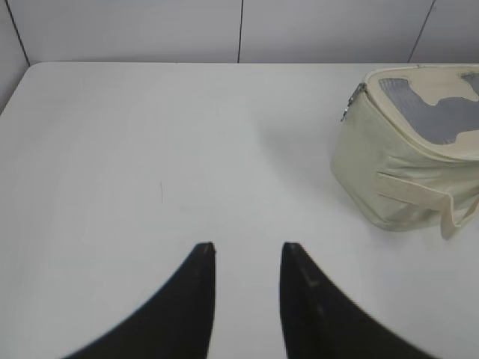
Operator: How far off are the gripper fingertips from the pulls at 353,96?
1) 0.225 meters
2) 0.356 meters
3) 0.090 meters
4) 0.142 meters
Robot: 2)
